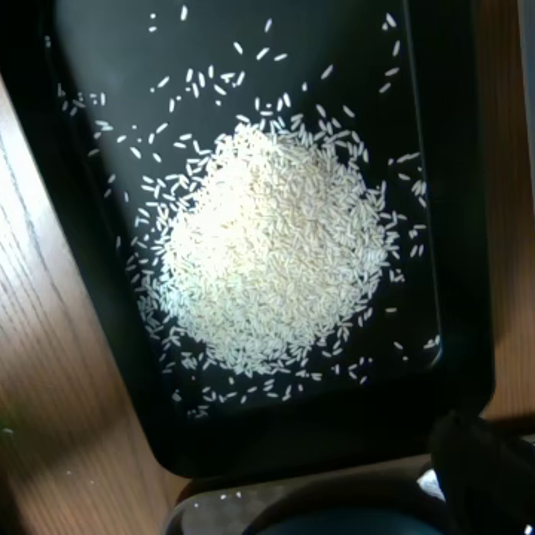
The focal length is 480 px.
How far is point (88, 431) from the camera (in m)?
0.32
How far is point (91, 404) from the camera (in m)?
0.31
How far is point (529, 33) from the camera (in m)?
0.22
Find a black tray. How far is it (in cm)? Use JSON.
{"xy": [70, 45], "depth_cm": 22.5}
